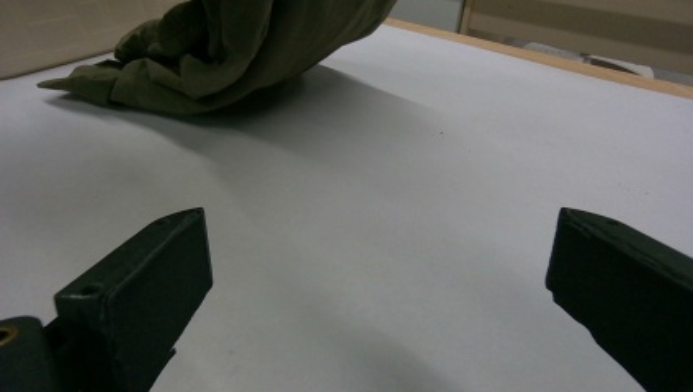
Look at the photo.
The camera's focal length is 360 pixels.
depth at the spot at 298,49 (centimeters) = 23.7
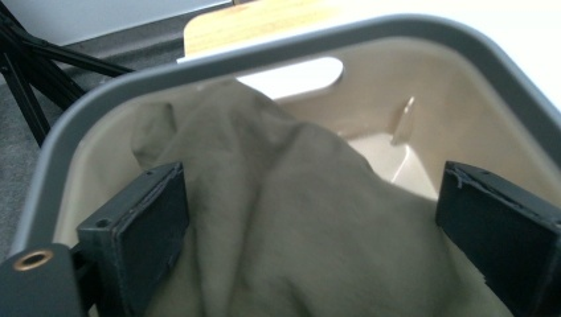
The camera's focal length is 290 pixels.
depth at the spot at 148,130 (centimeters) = 12.6
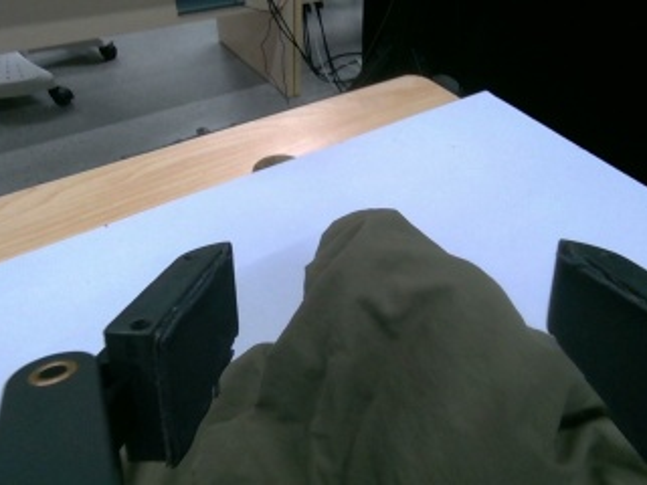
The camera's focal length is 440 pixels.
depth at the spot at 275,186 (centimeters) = 34.8
